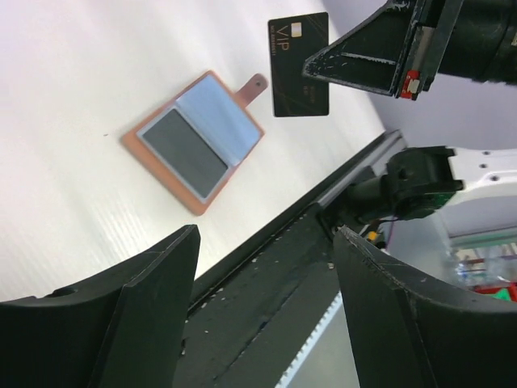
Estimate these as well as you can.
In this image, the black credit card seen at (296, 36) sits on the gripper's right.
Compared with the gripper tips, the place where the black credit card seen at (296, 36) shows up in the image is higher.
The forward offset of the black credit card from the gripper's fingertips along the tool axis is 194 millimeters.
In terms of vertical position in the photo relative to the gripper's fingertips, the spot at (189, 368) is further down.
